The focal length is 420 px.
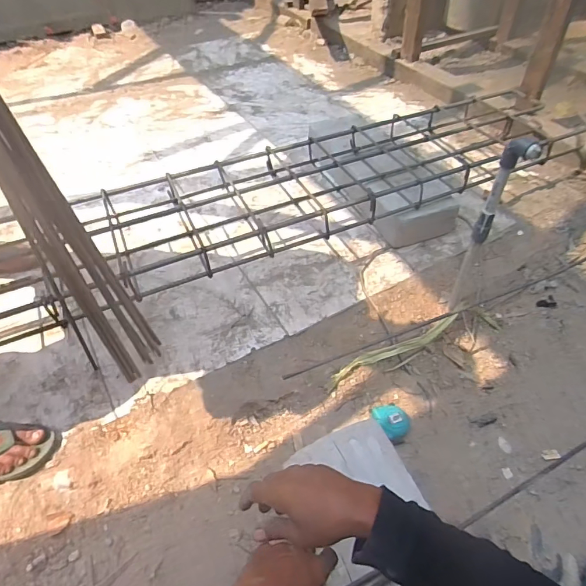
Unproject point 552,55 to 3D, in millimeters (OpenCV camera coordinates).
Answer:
(890, -813, 1419)

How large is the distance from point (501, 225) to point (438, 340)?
1.536ft

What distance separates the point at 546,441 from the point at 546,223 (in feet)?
2.295

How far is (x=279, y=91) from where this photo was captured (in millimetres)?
1881

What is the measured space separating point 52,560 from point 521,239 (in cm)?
134.5

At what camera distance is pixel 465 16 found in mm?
2261

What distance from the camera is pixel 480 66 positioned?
226.9cm

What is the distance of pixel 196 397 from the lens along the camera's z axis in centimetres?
87.7

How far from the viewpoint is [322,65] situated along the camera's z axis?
2106 mm

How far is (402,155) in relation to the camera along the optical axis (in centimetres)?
132.0

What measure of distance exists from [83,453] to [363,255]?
797 millimetres

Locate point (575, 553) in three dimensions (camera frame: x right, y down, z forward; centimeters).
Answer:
(49.9, 46.0, 72.8)

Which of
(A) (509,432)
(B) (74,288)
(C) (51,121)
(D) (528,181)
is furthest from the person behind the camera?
(C) (51,121)

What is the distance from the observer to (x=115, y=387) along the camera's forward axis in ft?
2.912

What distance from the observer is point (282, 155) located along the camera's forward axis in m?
1.521

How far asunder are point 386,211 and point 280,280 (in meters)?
0.347

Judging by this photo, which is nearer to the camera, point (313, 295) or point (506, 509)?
point (506, 509)

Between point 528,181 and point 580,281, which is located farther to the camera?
point 528,181

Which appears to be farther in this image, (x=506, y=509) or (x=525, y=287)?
(x=525, y=287)

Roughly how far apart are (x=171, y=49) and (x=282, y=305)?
1870mm

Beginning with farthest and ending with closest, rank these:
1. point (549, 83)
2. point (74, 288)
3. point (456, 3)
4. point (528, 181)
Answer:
point (456, 3) > point (549, 83) > point (528, 181) > point (74, 288)

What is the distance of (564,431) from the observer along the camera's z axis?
0.882 m

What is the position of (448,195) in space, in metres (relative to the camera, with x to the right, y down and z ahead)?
(0.443, -0.278, 1.189)
